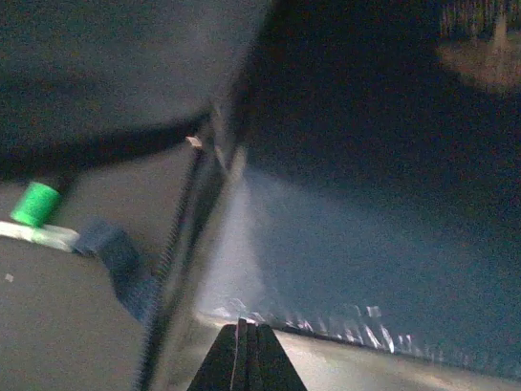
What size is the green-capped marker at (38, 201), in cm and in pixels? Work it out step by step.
Actual span: about 3.8 cm
Edge pixels: (23, 225), (49, 186)
Apparent span = sqrt((49 - 23)^2 + (225 - 186)^2) = 47 px
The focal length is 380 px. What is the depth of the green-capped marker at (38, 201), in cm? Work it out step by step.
Distance = focal length * actual span / apparent span = 380 * 3.8 / 47 = 30.7 cm
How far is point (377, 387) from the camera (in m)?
0.14
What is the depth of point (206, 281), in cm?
19.8
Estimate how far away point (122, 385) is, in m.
0.20
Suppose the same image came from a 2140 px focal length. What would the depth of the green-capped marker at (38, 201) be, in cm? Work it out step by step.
Distance = focal length * actual span / apparent span = 2140 * 3.8 / 47 = 173.0 cm
